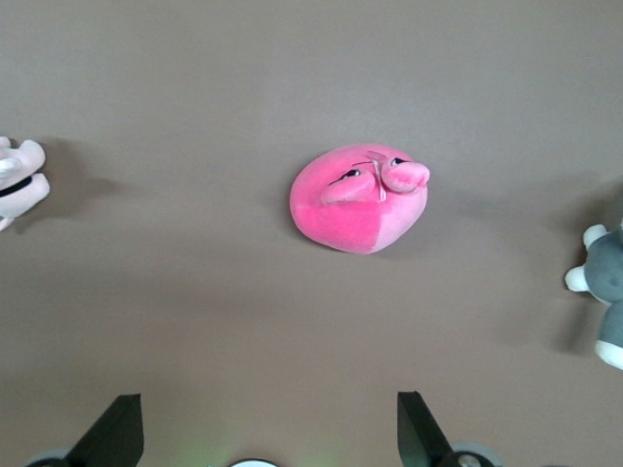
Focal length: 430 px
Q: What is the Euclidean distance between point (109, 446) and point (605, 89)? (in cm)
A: distance from point (109, 446) to point (605, 89) is roughly 79.3 centimetres
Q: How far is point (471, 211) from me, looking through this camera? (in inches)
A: From the viewpoint of this photo, point (471, 211) is 27.2 inches away.
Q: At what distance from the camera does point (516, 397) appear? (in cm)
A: From the viewpoint of this photo, point (516, 397) is 73.3 centimetres away.
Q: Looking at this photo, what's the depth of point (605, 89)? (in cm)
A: The distance between the lens and point (605, 89) is 66.7 centimetres.
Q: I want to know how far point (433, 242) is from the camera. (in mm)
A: Measured from the camera, point (433, 242) is 696 millimetres away.
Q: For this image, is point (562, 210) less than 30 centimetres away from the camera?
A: no
